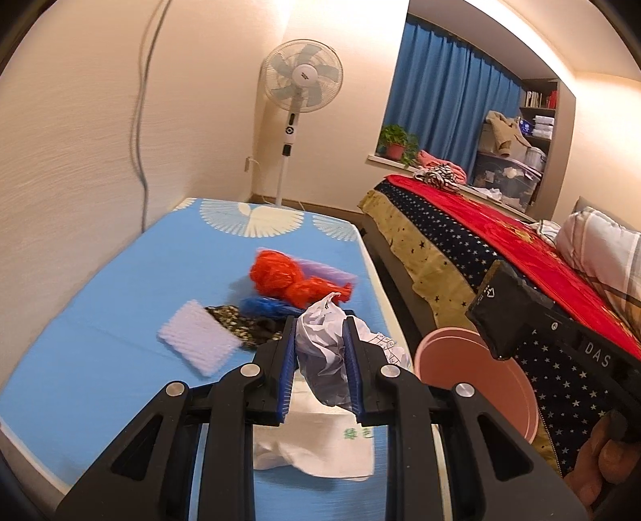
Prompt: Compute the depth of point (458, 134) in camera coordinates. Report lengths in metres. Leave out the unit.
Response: 2.029

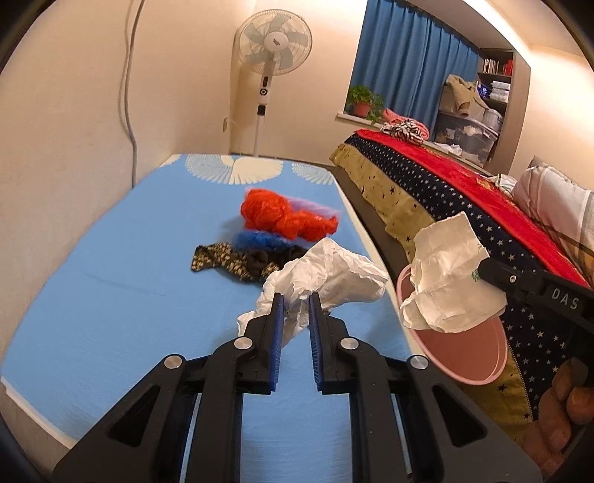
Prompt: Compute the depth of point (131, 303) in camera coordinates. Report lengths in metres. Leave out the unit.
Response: 0.193

